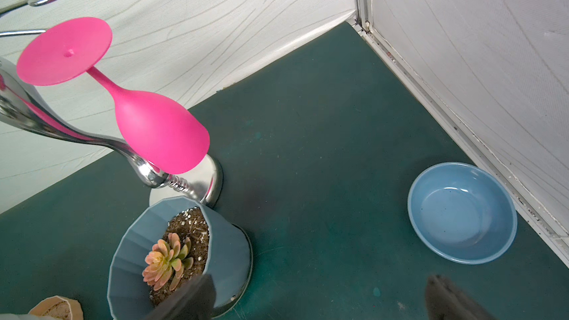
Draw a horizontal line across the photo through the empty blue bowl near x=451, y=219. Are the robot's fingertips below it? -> Yes.
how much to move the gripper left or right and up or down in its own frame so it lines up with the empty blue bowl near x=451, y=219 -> Move the gripper 191mm right and 117mm down.
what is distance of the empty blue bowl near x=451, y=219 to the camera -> 312mm.
